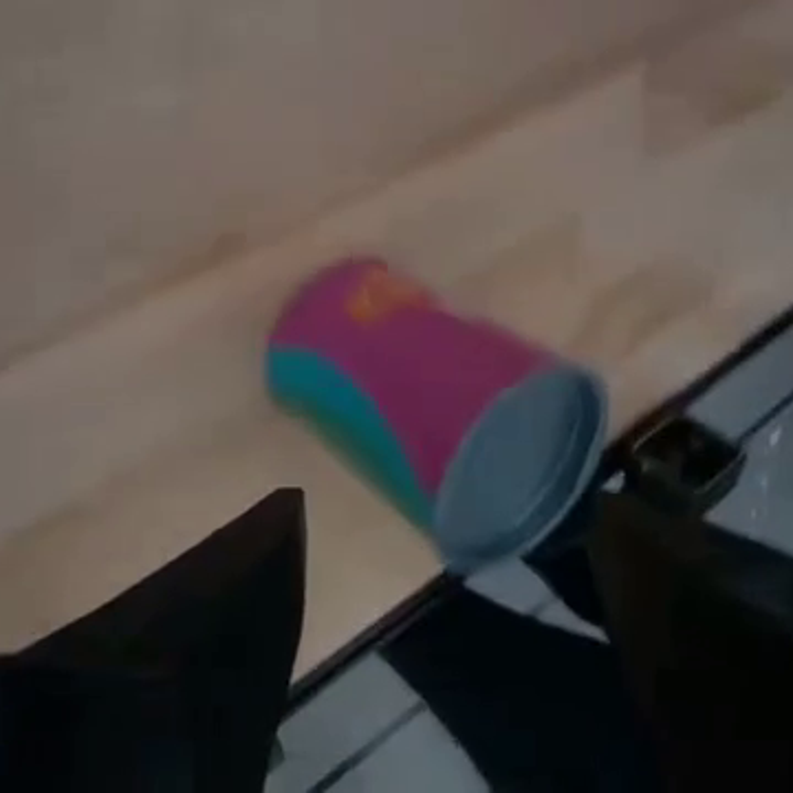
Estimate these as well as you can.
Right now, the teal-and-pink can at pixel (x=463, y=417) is 0.065 m from the gripper tips.
